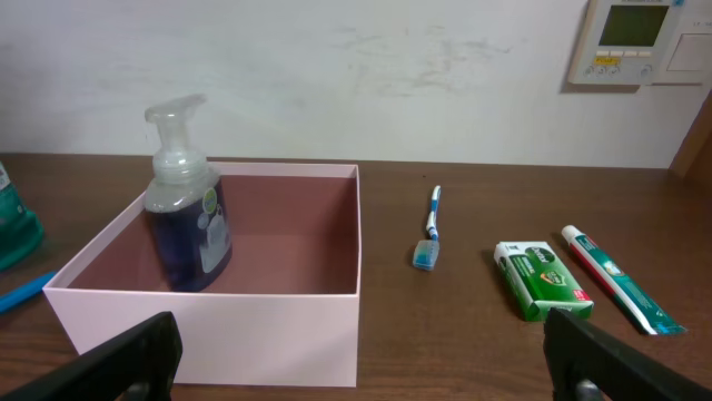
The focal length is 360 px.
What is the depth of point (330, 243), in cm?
41.2
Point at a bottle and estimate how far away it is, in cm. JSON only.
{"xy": [186, 211], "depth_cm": 29.8}
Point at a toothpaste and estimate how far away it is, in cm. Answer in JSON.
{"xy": [653, 321], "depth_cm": 30.9}
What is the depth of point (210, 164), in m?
0.372
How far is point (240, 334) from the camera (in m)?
0.225
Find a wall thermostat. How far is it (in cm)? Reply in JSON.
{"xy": [629, 26], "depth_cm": 50.5}
